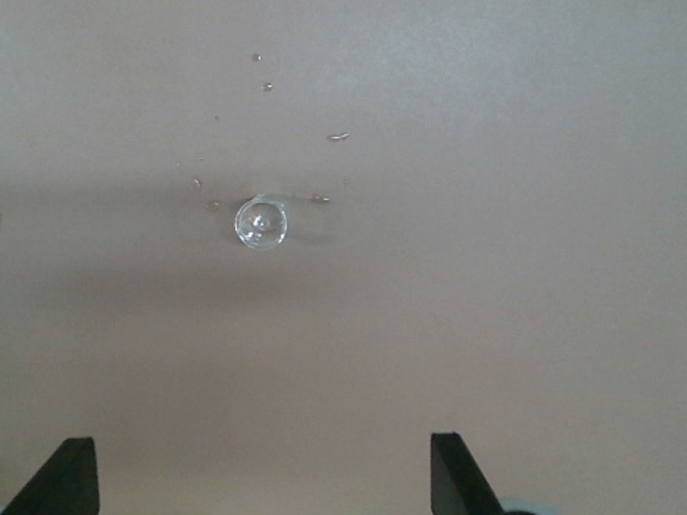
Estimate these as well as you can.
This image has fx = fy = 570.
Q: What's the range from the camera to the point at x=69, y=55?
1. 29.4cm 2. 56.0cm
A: 2.
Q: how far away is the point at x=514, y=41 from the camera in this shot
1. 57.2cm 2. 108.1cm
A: 1.
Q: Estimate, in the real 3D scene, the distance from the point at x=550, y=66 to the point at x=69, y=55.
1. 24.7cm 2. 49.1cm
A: 2.
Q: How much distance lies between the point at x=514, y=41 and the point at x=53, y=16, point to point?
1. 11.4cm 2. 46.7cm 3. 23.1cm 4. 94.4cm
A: 2.
